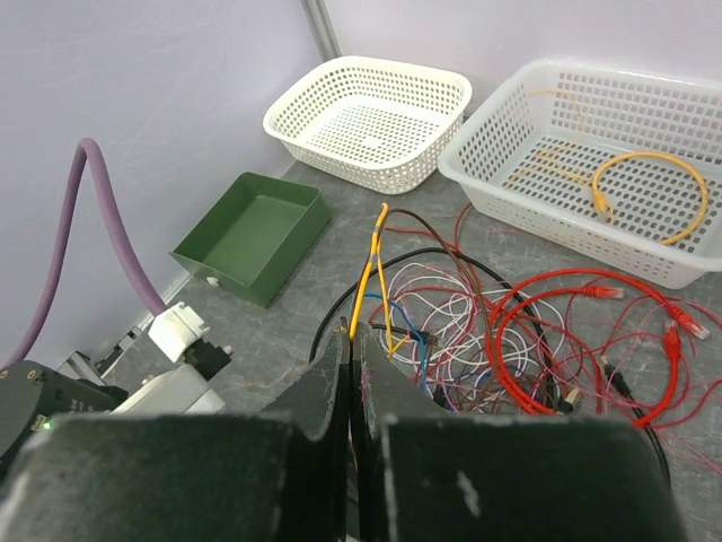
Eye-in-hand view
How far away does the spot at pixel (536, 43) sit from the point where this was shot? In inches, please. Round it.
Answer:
25 in.
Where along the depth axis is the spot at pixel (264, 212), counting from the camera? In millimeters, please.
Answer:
785 mm.
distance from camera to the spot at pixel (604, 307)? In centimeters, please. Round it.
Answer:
51 cm.
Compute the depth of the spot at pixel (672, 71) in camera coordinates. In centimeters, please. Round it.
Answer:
56 cm.
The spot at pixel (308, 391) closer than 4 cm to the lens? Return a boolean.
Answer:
False
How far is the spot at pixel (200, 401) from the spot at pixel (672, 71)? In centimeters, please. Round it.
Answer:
67 cm.
